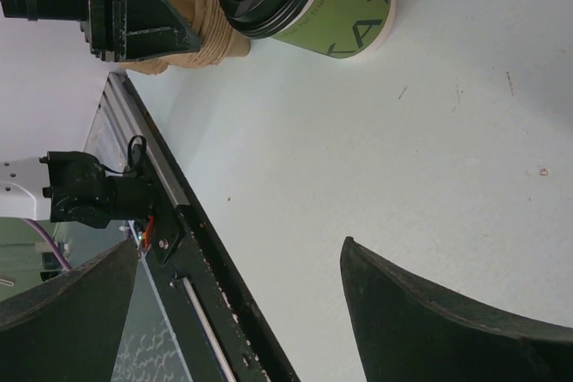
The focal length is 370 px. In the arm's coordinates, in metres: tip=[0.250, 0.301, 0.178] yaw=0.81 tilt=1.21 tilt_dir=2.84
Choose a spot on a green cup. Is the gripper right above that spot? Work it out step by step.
Green cup: at (335, 27)
Going straight down, the gripper lands at: (420, 247)
Gap right in the image ≈ -0.020 m
Gap up in the image ≈ 0.145 m
Image right, in the arm's axes = (cos(yaw), sin(yaw)) = (cos(0.81), sin(0.81)) = (0.689, 0.724)
Image up, in the arm's axes = (-sin(yaw), cos(yaw)) = (-0.724, 0.689)
Move = gap right × image right + gap up × image up = -0.020 × (0.689, 0.724) + 0.145 × (-0.724, 0.689) = (-0.119, 0.085) m
New position = tip + move = (0.250, 0.301) + (-0.119, 0.085) = (0.131, 0.386) m
Length of the move = √((-0.119)² + 0.085²) = 0.146 m
Lined up (within 0.02 m)? 0.146 ≥ 0.02, so no
